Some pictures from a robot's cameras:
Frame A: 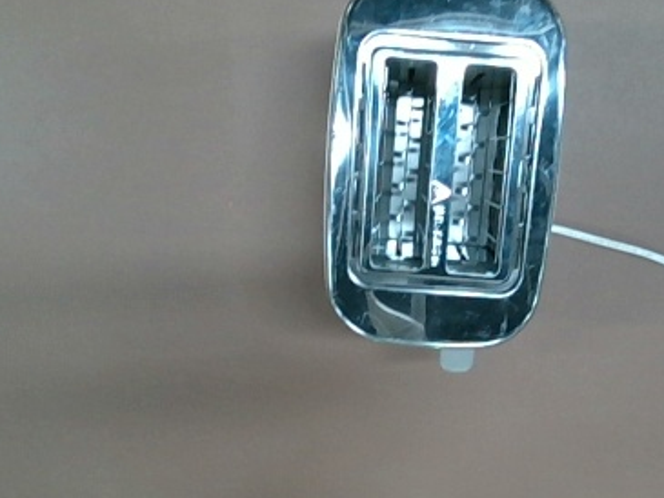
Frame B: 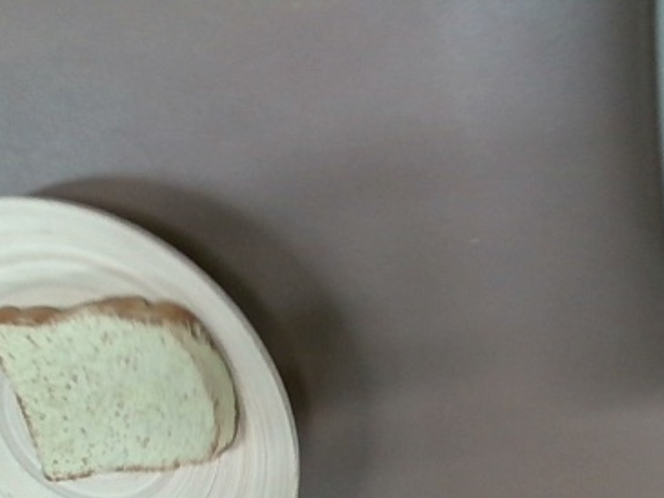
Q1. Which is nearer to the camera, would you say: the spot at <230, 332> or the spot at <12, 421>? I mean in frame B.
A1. spot at <230, 332>

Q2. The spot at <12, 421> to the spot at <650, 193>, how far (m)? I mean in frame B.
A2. 0.425

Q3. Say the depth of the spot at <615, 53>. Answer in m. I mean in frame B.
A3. 0.362

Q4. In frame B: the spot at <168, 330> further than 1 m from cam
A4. No

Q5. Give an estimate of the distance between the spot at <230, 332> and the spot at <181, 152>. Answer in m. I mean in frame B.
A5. 0.110

